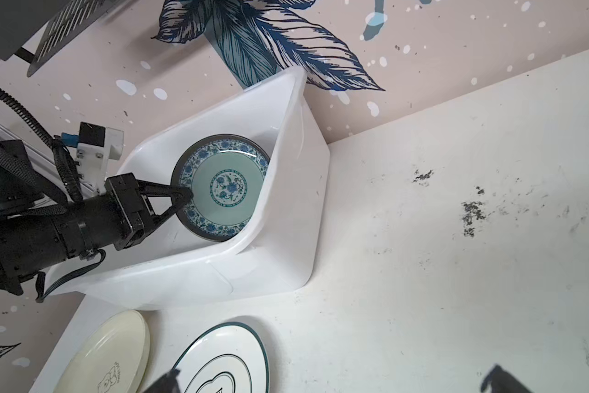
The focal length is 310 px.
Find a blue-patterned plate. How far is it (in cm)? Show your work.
Position in the image: (222, 167)
Edges: (198, 234), (233, 134)
Size in the image = sqrt((233 - 198)^2 + (234 - 134)^2) = 106 px
Real size ≈ 14.9 cm
Distance = focal length * real size / size in the image = 310 * 14.9 / 106 = 43.6 cm
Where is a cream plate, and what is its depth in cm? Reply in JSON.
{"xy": [96, 388], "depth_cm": 49.5}
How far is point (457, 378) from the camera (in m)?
0.279
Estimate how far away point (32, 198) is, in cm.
31.1
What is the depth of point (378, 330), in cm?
33.7
